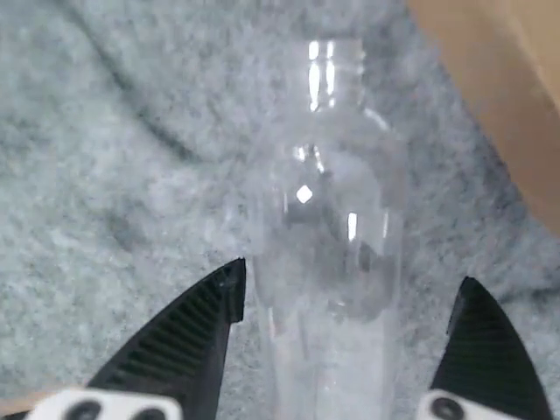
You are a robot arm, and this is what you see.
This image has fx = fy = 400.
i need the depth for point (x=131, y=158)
12.9 centimeters
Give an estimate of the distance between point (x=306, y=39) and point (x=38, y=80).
8.1 centimeters
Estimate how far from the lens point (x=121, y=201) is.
13.6 centimeters
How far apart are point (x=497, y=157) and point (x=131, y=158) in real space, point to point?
11.8 centimeters
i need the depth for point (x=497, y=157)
12.8 centimeters
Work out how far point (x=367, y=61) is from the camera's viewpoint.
11.7 centimeters
